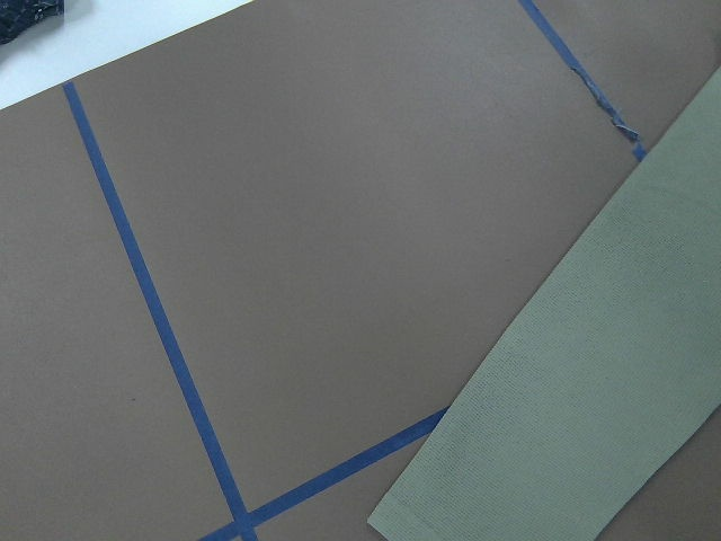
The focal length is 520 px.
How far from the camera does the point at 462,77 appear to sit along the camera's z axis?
1.473 feet

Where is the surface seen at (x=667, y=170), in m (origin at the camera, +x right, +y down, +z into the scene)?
(0.246, -0.083, 0.419)

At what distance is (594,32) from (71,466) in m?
0.544

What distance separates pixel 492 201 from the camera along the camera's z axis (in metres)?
0.417

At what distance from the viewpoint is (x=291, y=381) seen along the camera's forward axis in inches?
15.00

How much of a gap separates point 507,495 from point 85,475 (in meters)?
0.293

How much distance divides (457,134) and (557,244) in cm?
12.0

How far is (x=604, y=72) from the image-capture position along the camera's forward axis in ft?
1.467

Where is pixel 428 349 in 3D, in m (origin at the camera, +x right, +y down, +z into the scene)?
(0.050, 0.056, 0.385)

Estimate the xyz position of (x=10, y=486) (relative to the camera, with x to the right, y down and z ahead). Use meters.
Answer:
(-0.246, 0.149, 0.365)

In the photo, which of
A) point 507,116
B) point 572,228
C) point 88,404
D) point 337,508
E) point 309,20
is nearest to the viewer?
point 337,508

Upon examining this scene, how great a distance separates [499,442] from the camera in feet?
1.197

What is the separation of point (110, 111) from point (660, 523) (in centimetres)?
52.5

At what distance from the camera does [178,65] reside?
1.504 feet

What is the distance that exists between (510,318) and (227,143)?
0.880ft

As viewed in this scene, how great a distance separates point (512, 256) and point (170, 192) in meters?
0.277

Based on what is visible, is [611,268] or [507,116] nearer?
[611,268]

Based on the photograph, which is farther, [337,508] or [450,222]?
[450,222]

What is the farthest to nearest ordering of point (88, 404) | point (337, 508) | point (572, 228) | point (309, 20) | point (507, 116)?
point (309, 20)
point (507, 116)
point (572, 228)
point (88, 404)
point (337, 508)

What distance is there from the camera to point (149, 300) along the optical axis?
1.314ft

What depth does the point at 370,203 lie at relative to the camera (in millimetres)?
419

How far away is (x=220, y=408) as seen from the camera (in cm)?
37.7

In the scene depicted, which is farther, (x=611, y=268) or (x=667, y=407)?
(x=611, y=268)
